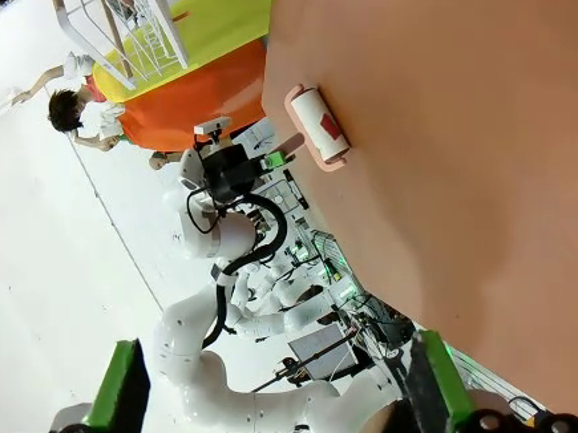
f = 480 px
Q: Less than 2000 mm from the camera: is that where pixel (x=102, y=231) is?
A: no
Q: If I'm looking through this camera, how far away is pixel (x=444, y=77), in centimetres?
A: about 35.6 cm
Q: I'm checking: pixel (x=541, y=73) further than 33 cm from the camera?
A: no
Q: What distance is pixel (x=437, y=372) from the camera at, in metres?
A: about 0.116 m
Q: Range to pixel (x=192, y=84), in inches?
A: about 110.8 in
